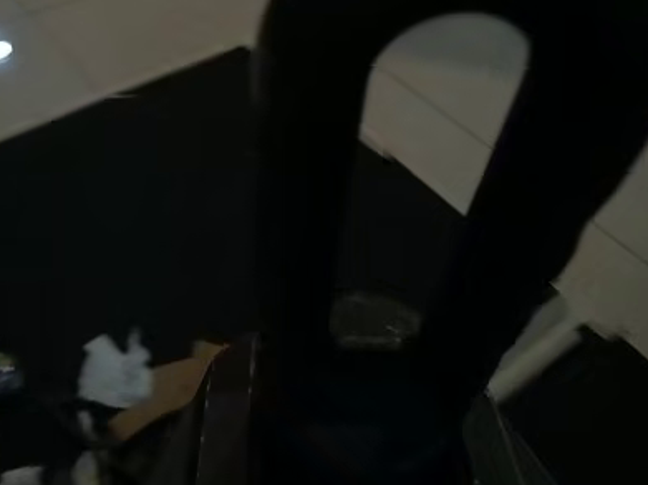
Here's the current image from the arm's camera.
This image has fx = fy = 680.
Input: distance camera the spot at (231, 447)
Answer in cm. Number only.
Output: 7.3
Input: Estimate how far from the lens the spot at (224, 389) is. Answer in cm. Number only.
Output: 8.1
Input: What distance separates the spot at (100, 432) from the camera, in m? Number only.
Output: 0.796
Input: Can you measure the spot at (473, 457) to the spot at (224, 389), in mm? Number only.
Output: 30
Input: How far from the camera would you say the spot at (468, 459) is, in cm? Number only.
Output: 7.6
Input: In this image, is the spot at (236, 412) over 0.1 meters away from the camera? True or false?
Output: False
